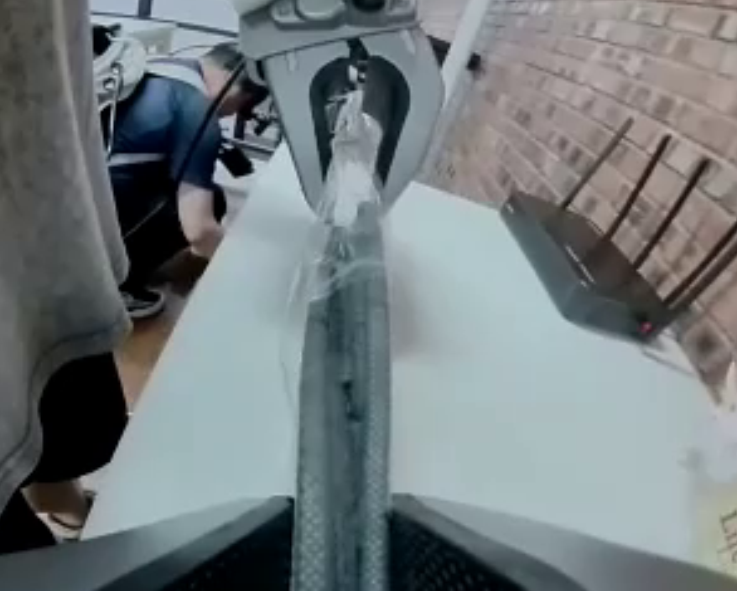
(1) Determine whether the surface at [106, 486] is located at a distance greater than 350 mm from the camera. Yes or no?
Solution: No.
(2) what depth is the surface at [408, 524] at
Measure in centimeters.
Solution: 8.4 cm.
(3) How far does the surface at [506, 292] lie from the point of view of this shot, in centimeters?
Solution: 39.8 cm.
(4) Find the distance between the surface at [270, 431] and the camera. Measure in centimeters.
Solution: 19.5 cm.
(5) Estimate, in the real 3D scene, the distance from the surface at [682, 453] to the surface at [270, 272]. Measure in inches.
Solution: 16.6 in.
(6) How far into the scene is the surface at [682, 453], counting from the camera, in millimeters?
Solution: 295 mm.
